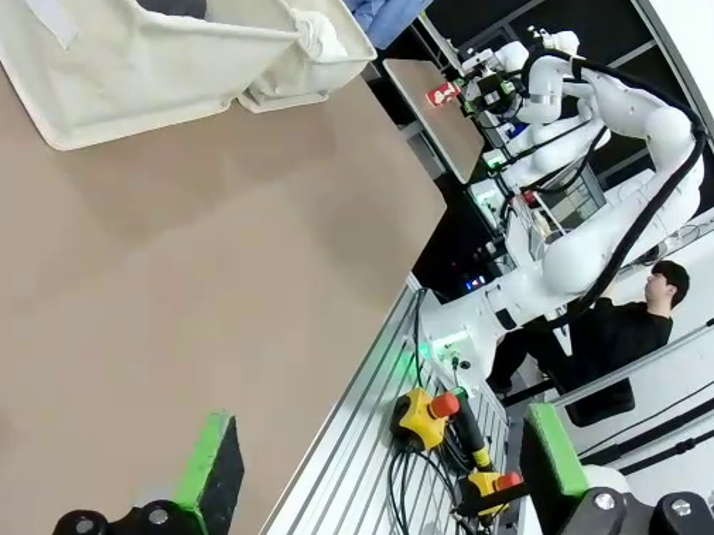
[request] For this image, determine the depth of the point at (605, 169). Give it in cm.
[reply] 393
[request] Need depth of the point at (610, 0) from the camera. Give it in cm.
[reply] 330
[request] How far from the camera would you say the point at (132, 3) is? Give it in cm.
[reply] 29
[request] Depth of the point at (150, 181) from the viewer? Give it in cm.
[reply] 43
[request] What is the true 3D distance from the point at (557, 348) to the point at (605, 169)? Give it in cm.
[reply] 239
